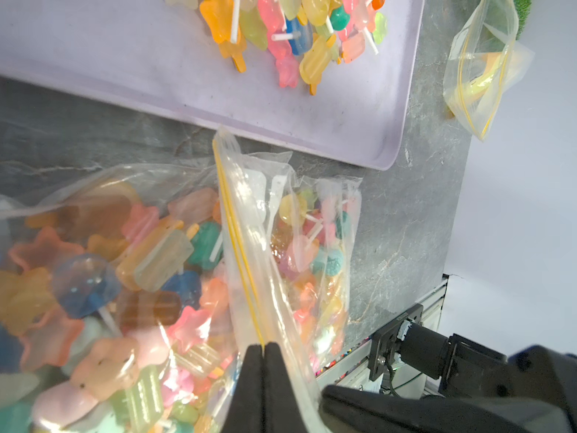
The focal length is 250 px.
Lining the jaws up with the lilac tray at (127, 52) requires a translation of 5.2 cm to the left and 9.9 cm up.
Getting the fingertips onto the ziploc bag at (488, 60) requires moving 29.3 cm to the right, 11.3 cm up and 30.0 cm forward.
Along the gripper's pointing direction, the lilac tray lies ahead of the fingertips by 5.6 cm.
